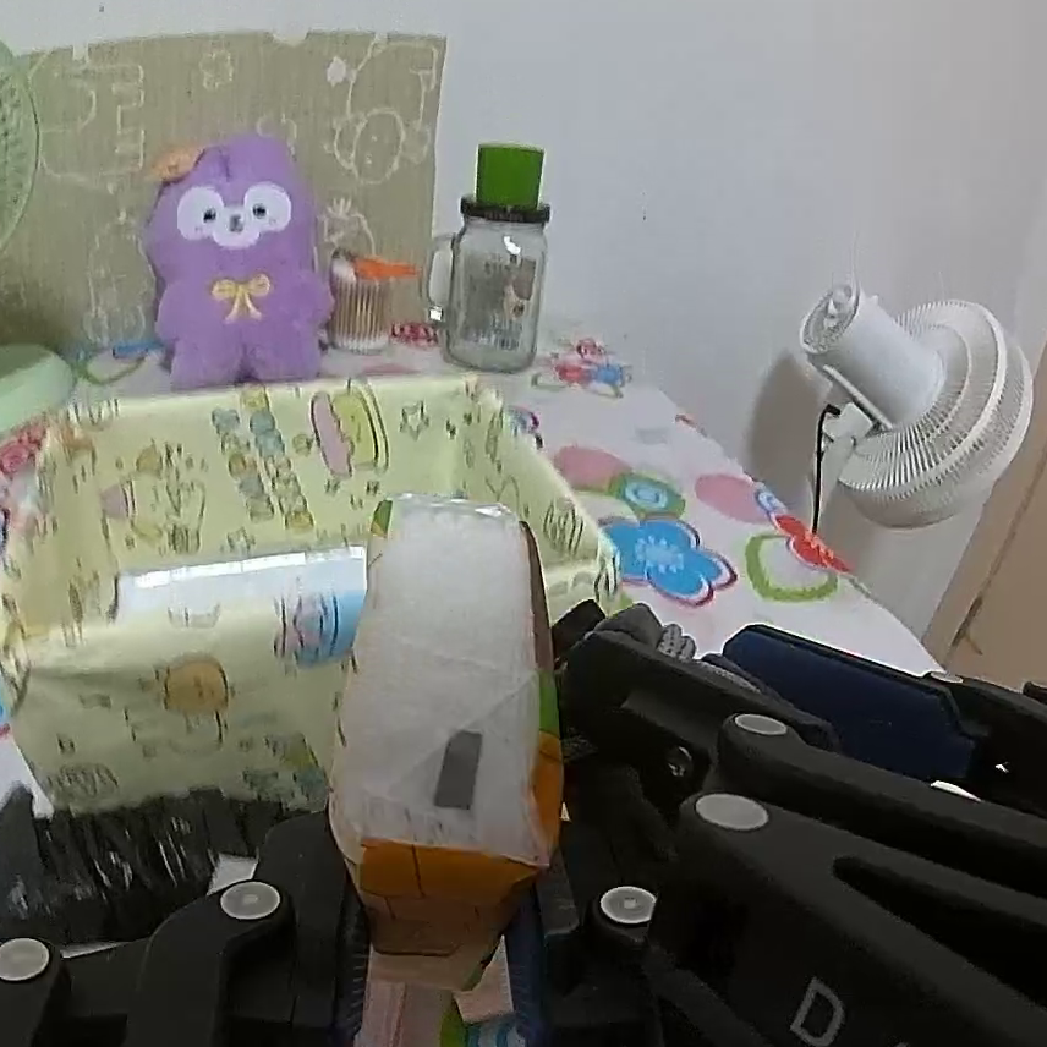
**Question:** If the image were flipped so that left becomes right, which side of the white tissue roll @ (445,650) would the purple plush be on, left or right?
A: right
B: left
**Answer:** A

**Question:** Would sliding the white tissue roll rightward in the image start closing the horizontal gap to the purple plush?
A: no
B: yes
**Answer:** A

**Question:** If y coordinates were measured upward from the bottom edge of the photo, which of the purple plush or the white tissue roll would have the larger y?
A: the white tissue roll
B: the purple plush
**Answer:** B

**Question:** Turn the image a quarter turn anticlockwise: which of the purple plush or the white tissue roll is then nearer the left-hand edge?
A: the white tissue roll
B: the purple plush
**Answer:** B

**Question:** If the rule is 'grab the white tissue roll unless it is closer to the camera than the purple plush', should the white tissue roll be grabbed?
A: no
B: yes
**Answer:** A

